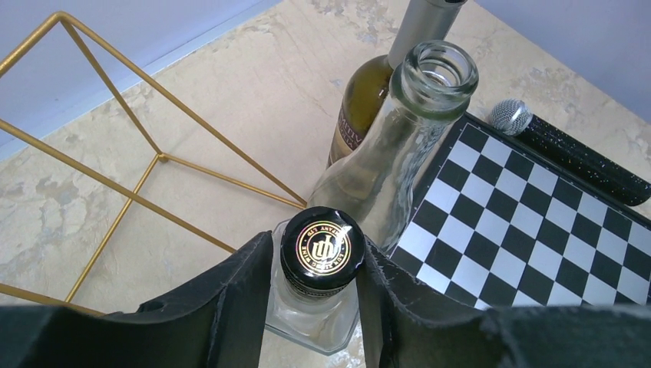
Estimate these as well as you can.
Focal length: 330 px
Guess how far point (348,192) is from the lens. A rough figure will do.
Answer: 21 cm
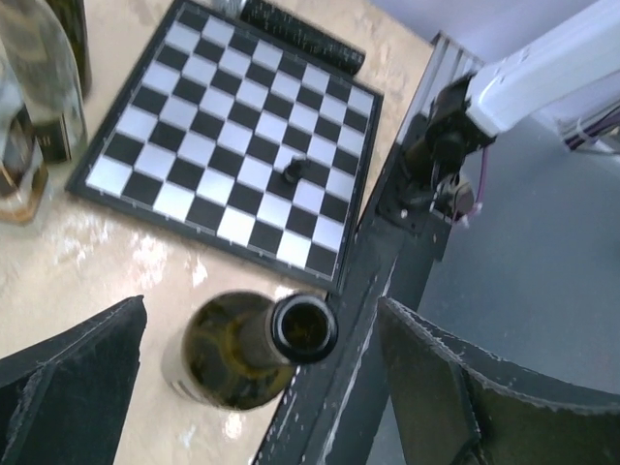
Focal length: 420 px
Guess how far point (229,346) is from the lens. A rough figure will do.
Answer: 22 cm
